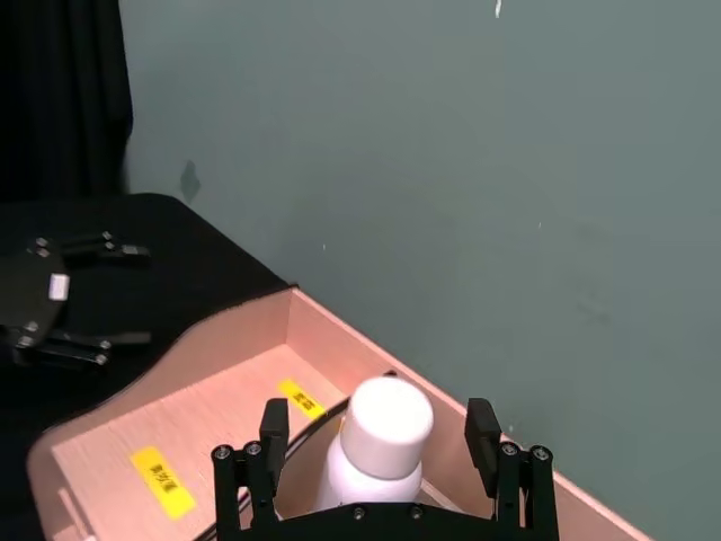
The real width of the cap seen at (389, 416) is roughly 1.3 inches.
